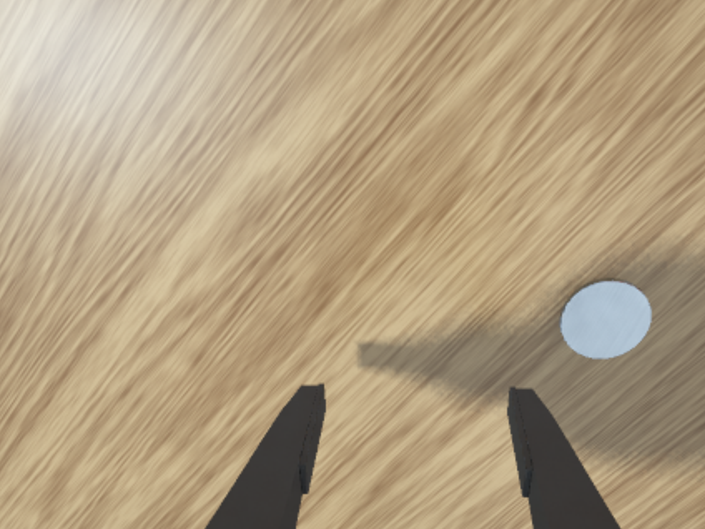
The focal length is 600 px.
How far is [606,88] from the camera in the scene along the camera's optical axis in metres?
0.130

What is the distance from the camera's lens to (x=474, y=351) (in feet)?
0.536

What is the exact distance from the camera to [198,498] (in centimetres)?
19.6

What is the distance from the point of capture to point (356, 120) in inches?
5.50

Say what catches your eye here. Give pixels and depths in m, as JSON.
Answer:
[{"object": "coin", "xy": [606, 318], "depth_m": 0.153}]

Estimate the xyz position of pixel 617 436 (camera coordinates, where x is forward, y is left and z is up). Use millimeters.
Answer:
(171, -79, -52)

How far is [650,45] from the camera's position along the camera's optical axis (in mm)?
125

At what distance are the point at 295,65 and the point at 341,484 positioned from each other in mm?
126

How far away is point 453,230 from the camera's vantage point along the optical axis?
0.149 m

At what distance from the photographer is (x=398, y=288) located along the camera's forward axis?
0.516ft

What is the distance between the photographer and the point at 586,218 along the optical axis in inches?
5.66

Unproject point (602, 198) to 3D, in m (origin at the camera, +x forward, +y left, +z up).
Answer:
(0.141, -0.062, 0.016)
